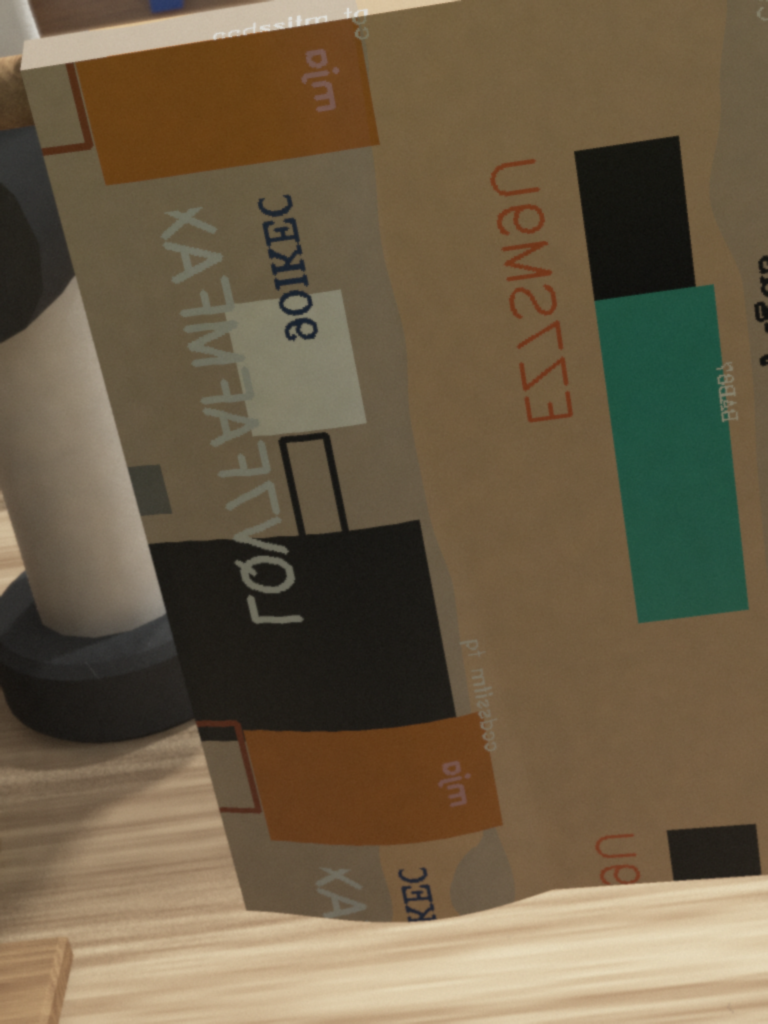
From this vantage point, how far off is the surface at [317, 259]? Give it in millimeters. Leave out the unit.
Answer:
454
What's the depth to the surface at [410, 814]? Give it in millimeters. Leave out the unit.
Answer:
520
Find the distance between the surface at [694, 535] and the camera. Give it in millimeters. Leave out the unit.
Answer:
482
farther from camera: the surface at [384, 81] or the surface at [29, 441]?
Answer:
surface at [29, 441]
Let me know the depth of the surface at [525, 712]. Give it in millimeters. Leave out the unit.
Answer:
509
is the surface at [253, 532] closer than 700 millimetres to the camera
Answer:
Yes
